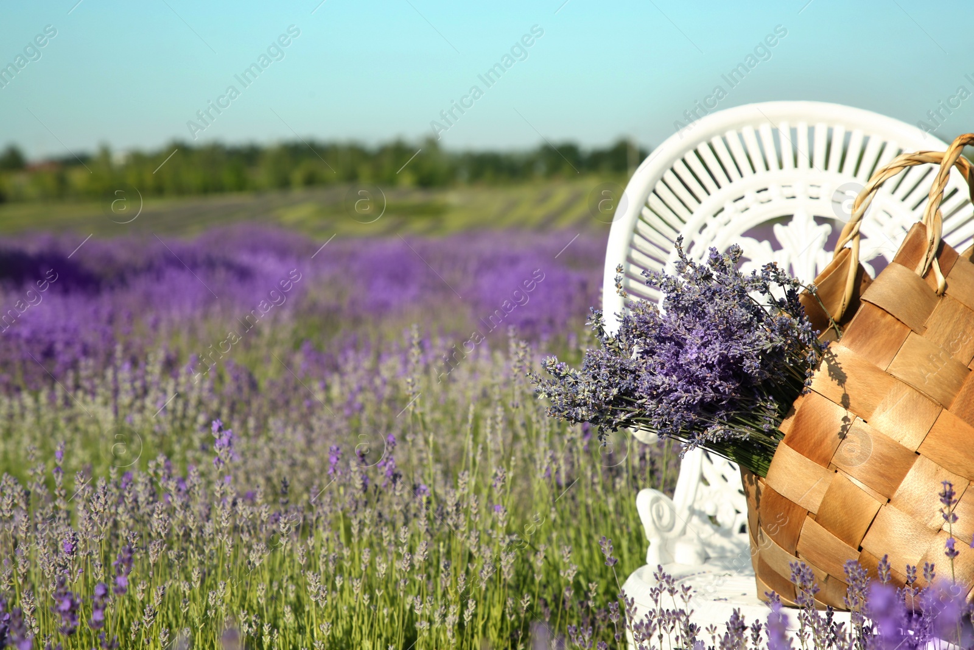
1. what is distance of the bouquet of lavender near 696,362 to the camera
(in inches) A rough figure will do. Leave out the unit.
38
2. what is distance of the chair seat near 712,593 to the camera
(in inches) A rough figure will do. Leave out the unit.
44
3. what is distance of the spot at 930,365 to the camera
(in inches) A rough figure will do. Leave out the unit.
37
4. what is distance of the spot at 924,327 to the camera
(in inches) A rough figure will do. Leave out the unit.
38
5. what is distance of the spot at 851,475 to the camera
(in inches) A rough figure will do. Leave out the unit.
38
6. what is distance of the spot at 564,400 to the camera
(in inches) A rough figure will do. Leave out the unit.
40
